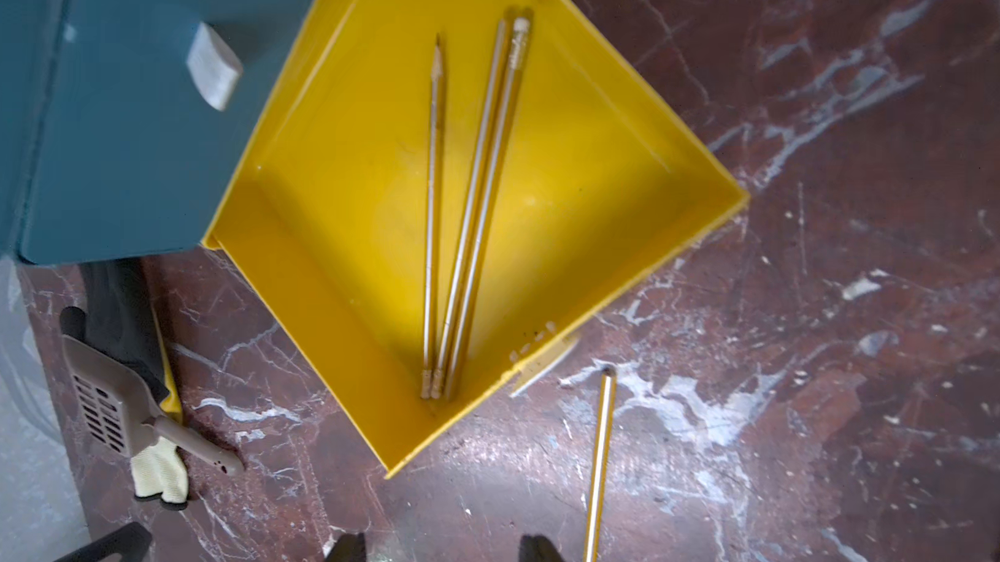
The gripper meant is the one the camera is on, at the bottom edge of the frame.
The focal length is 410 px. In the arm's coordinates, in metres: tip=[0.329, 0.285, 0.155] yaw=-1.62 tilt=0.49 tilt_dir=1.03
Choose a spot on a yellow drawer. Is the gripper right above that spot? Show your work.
Yellow drawer: at (630, 200)
Where the gripper would land: (558, 357)
Gap right in the picture ≈ 0.027 m
Gap up in the picture ≈ 0.075 m
Picture right, in the arm's axes = (cos(yaw), sin(yaw)) = (cos(-1.62), sin(-1.62)) = (-0.049, -0.999)
Picture up, in the arm's axes = (-sin(yaw), cos(yaw)) = (0.999, -0.049)
Move = gap right × picture right + gap up × picture up = 0.027 × (-0.049, -0.999) + 0.075 × (0.999, -0.049) = (0.074, -0.031) m
Target = tip + move = (0.329, 0.285) + (0.074, -0.031) = (0.403, 0.254) m
Length of the move = √(0.074² + (-0.031)²) = 0.080 m
Lined up (within 0.02 m)? 0.080 ≥ 0.02, so no
